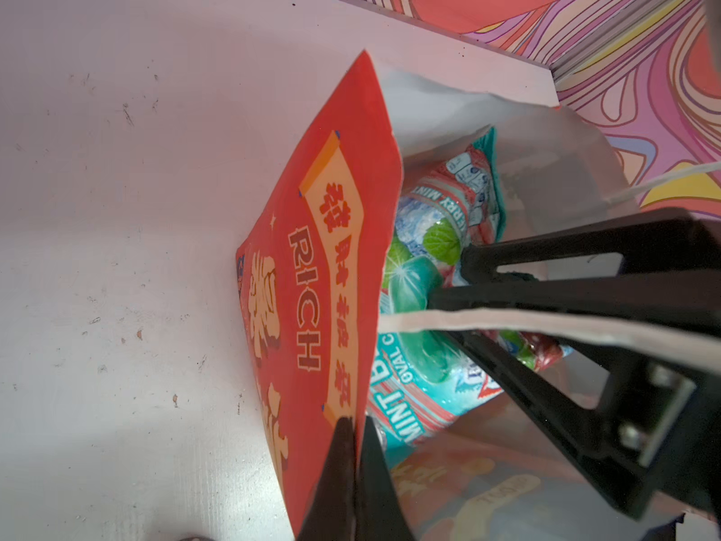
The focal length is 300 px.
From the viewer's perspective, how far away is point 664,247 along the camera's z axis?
0.380ft

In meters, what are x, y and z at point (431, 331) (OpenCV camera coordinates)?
(0.033, 0.027, 0.143)

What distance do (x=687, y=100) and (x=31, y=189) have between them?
3.134 ft

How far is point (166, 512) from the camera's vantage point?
255mm

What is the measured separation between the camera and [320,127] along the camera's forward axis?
109 millimetres

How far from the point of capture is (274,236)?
0.153 metres

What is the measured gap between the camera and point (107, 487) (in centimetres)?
24.0

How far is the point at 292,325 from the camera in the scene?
0.443 ft

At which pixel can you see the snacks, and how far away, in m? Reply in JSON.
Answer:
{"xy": [419, 389], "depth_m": 0.142}

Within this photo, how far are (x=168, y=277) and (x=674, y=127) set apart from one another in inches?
34.08

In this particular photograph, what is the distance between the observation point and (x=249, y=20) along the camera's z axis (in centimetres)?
36.1

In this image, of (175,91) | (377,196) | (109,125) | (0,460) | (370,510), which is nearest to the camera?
(370,510)

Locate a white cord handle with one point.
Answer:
[568,323]

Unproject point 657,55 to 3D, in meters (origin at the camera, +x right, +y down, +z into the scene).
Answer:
(0.568, -0.387, 0.598)

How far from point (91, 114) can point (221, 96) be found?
0.122 metres

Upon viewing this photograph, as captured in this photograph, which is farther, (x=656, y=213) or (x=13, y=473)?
(x=13, y=473)

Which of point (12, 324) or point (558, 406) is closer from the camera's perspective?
point (558, 406)

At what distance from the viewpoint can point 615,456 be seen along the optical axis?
0.305 ft

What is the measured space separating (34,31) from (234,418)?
380mm
